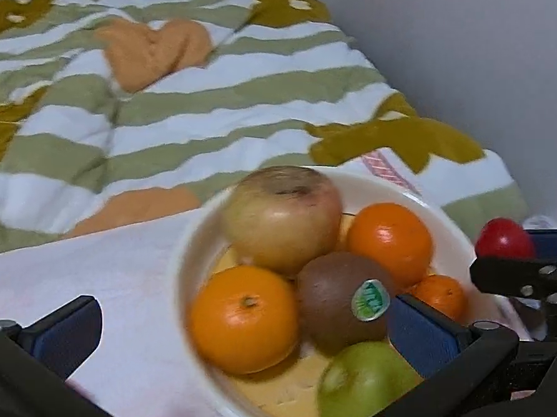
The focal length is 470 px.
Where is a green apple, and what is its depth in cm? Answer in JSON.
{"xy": [364, 384], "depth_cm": 20.7}
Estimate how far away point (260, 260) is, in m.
0.27
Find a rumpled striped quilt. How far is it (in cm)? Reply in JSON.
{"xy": [58, 97], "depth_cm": 66.0}
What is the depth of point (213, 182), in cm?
56.0
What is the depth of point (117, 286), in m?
0.29
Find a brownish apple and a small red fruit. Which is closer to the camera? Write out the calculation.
Brownish apple: at (283, 219), depth ≈ 26.1 cm
Small red fruit: at (504, 239), depth ≈ 20.5 cm
Depths: 20.5 < 26.1
Closer to the camera: small red fruit
